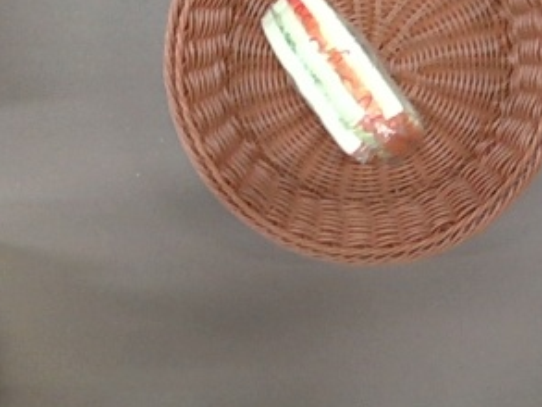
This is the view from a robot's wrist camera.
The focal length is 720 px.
**Depth reading at the spot at pixel (309, 404)?**
25.9 inches.

**What distance is there between the spot at pixel (123, 17) and the spot at pixel (309, 404)?**
14.6 inches.

**Distance of the spot at pixel (169, 28) relative to the spot at pixel (221, 394)?**
13.1 inches.

**what is distance of the spot at pixel (123, 17) to the camera**
23.2 inches.

**In this image, which is closer: the spot at pixel (49, 343) or the spot at pixel (306, 197)?**
The spot at pixel (306, 197).

**The spot at pixel (169, 28) — depth?**
20.9 inches.

